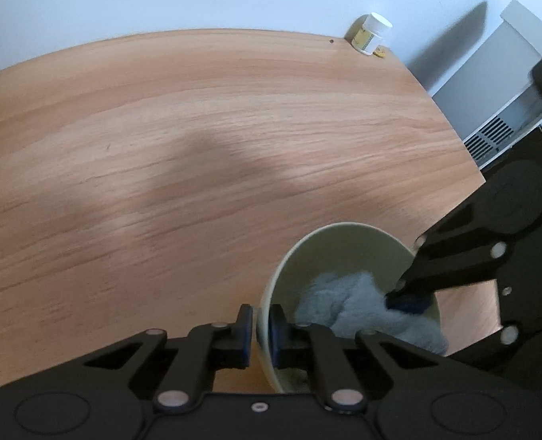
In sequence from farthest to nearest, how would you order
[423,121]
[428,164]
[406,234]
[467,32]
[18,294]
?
[467,32]
[423,121]
[428,164]
[406,234]
[18,294]

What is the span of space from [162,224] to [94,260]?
0.170 ft

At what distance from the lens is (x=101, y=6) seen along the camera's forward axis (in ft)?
0.679

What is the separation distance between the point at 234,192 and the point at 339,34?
1.179 ft

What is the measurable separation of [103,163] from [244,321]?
0.533ft

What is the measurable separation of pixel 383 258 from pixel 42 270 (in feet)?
0.701

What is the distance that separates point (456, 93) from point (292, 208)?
0.546 meters

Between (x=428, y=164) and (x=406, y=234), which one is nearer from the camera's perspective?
(x=406, y=234)

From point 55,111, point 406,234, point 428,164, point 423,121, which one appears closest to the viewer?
point 55,111

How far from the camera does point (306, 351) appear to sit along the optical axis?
91 millimetres

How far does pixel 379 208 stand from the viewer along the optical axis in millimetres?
271

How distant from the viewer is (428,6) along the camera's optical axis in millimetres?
383

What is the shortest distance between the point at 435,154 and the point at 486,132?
0.812 ft

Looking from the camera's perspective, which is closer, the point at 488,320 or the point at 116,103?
the point at 116,103

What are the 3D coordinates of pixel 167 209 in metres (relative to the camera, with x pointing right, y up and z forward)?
(-0.071, 0.008, 0.197)

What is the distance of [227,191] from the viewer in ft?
0.720

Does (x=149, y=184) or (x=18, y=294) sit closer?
(x=18, y=294)

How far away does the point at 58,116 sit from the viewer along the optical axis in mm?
193

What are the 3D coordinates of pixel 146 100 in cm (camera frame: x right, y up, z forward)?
(-10.7, 10.5, 23.0)

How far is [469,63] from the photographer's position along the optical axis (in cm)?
46.7

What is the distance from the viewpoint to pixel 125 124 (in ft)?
0.698

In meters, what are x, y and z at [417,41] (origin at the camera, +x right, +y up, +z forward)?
(0.300, 0.368, 0.477)

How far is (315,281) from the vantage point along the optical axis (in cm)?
17.3
